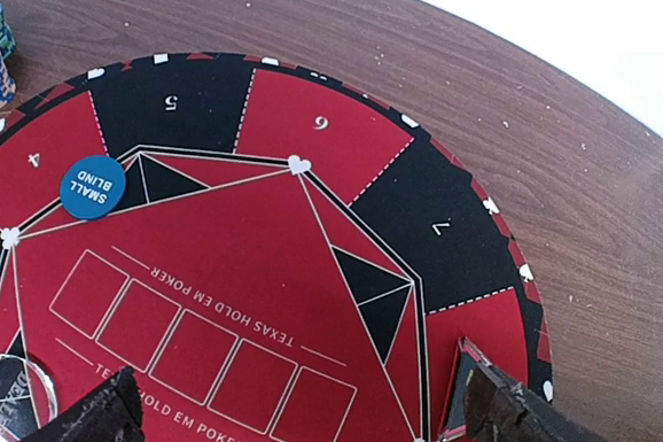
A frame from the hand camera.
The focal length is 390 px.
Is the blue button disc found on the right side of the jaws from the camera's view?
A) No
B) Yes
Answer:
A
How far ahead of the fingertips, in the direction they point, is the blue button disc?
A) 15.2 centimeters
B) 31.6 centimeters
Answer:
A
